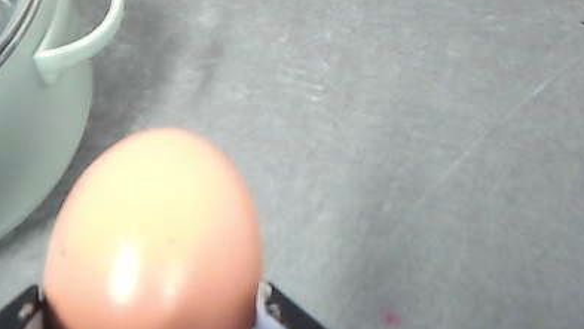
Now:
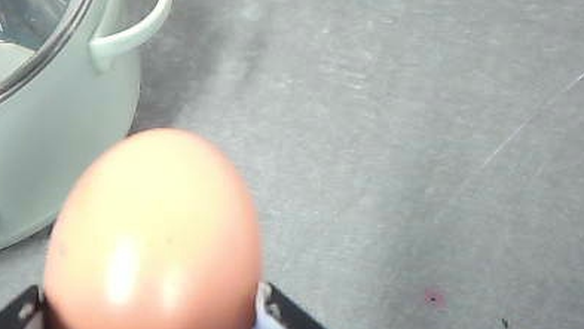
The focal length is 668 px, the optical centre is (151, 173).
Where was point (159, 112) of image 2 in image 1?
[113, 122]
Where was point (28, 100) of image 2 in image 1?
out of view
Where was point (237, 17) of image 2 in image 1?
[193, 23]
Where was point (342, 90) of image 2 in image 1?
[300, 101]
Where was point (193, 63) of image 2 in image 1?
[148, 70]
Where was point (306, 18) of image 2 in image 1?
[264, 25]
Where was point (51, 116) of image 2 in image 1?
out of view
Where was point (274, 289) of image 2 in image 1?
on the gripper
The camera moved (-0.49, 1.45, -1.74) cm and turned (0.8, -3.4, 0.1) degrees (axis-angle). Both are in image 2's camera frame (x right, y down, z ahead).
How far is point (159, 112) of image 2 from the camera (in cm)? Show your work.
Match in image 1: (113, 122)
Lens distortion: small
Corrected for the turn = (113, 122) rotated by (-0.8, 3.4, -0.1) degrees = (153, 131)
Shift in y = 131 − 112 = 19 px
Pixels from centre = 131 − 173 = -42 px
Depth = (focal length × move down − pixels from centre × move ahead) ÷ shift = (668 × 1.45 − (-42) × (-1.74)) ÷ 19 = (968.6 − 73.08) ÷ 19 = 895.52 ÷ 19 = 47.1 cm
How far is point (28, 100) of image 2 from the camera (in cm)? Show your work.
Match in image 1: out of view, so can't triangulate
Depth ≈ 32.5 cm
